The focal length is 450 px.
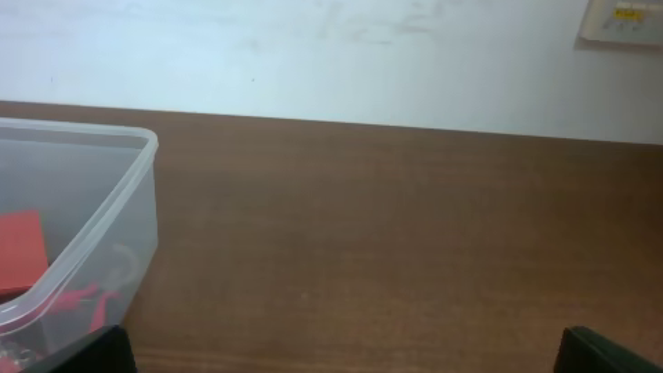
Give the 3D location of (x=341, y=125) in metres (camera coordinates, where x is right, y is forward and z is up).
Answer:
(0.015, 0.625, 0.085)

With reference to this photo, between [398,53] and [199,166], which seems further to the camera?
[398,53]

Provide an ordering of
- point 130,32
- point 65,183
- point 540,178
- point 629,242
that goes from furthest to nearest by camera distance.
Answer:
point 130,32, point 540,178, point 629,242, point 65,183

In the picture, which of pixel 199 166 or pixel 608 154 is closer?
pixel 199 166

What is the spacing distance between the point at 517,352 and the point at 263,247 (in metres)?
0.212

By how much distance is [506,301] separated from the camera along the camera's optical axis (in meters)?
0.352

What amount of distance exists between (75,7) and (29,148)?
0.995 feet

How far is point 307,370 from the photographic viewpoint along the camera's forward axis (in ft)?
0.934

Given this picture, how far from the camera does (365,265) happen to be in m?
0.375

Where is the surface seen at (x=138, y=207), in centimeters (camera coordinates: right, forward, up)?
(-13.1, 30.7, -1.5)

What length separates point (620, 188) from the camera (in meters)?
0.528

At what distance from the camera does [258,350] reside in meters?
0.295

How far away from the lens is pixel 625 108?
2.060 ft

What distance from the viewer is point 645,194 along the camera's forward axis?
20.59 inches

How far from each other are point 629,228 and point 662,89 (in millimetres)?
288

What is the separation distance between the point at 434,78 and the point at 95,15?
17.26 inches

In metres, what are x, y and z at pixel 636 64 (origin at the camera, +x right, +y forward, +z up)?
(0.415, 0.595, 0.166)

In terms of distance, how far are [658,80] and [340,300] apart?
1.877 ft

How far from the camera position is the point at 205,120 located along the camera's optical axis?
1.976 feet

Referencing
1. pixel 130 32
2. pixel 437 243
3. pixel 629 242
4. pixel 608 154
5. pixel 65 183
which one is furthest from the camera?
pixel 608 154

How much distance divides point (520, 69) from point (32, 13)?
0.627 meters

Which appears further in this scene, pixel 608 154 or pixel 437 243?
pixel 608 154

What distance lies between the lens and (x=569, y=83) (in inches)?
23.96
